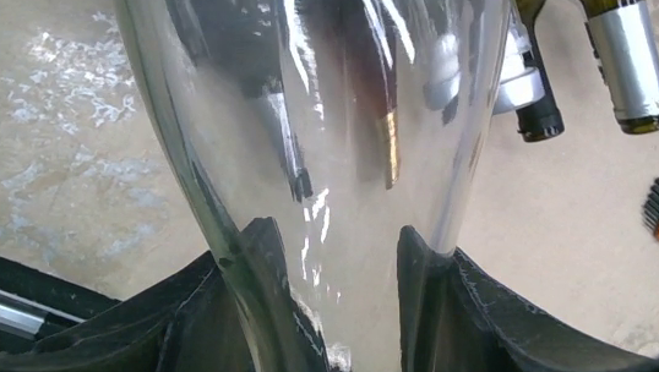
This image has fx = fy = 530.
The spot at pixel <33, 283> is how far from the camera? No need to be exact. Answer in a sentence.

Seen from the camera, the spot at pixel <33, 283> lies at a depth of 13 inches.

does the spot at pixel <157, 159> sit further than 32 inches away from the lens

no

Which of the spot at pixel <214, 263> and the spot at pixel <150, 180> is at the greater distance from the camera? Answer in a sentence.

Of the spot at pixel <214, 263> and the spot at pixel <150, 180>, the more distant from the viewpoint is the spot at pixel <150, 180>.

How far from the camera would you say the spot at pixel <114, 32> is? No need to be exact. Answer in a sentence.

Along the camera's viewing axis, the spot at pixel <114, 32> is 13 inches out.

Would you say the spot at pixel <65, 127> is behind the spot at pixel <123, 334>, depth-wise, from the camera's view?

yes

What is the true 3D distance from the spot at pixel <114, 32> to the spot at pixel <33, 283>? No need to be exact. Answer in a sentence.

The segment joining the spot at pixel <114, 32> and the spot at pixel <33, 283> has a length of 6 inches.

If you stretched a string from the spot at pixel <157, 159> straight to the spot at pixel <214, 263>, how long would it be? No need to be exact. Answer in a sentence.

The 3D distance between the spot at pixel <157, 159> and the spot at pixel <214, 263> comes to 10 inches.

